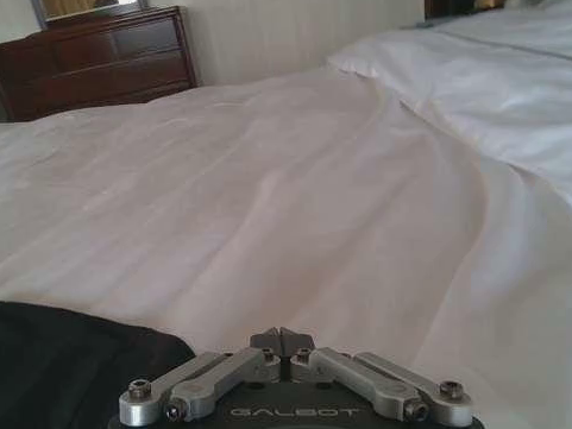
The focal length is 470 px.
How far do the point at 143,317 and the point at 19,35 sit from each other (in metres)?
3.27

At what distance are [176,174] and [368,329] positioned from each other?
0.40 metres

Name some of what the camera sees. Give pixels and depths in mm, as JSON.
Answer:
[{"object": "shirt", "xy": [1, 388], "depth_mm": 281}]

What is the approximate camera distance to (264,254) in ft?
1.28

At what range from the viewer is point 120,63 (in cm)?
264.2

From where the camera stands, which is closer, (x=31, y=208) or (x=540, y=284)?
(x=540, y=284)

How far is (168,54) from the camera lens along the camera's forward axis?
8.731 feet

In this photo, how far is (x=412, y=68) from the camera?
0.83 meters

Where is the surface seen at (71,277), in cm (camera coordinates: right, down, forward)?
(-19.0, 5.6, 40.0)

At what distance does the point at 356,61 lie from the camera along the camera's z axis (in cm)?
112.7

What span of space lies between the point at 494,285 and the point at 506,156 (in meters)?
0.25

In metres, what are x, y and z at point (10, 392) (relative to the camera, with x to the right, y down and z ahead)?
(-0.174, 0.113, 0.277)

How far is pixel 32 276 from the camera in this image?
413 mm

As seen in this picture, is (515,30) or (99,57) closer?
(515,30)

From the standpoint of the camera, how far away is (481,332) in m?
0.26

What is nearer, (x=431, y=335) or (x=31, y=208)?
(x=431, y=335)

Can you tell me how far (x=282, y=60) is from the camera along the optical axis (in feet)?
10.45

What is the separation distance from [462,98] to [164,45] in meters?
2.34
